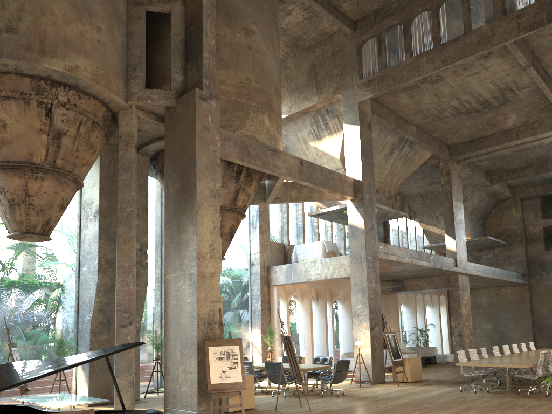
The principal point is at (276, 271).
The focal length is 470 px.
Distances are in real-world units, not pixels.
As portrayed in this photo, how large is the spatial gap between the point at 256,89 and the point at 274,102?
79 cm

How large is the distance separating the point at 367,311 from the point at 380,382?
7.17 ft

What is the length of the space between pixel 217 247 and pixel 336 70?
31.0ft

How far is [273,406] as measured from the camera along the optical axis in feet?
34.2

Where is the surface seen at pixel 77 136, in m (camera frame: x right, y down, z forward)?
(-3.93, -2.68, 9.40)

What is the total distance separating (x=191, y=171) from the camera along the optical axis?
9.29 meters

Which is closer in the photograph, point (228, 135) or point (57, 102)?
point (57, 102)

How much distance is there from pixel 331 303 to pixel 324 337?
5.84 ft

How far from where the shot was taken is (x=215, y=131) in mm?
9650

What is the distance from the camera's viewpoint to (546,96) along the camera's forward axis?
592 inches

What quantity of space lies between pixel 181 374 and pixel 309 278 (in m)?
8.12

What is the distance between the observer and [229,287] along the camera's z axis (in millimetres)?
58960

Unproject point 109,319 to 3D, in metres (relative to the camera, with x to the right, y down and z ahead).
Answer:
(-4.07, 1.19, 11.55)

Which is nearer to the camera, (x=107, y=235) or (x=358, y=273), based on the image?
(x=107, y=235)

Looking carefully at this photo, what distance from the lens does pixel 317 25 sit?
15.6m

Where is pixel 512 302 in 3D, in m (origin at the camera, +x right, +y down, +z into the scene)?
(13.39, 1.76, 26.84)

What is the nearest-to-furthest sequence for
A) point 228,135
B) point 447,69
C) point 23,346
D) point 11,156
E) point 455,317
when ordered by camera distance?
point 11,156 → point 228,135 → point 447,69 → point 455,317 → point 23,346

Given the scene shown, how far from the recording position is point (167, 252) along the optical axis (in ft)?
31.7

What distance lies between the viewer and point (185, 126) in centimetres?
954

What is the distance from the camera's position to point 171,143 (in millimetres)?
9842

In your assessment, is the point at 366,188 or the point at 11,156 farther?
the point at 366,188

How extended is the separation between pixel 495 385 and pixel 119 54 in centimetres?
1236

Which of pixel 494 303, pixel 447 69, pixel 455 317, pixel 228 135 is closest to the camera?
pixel 228 135
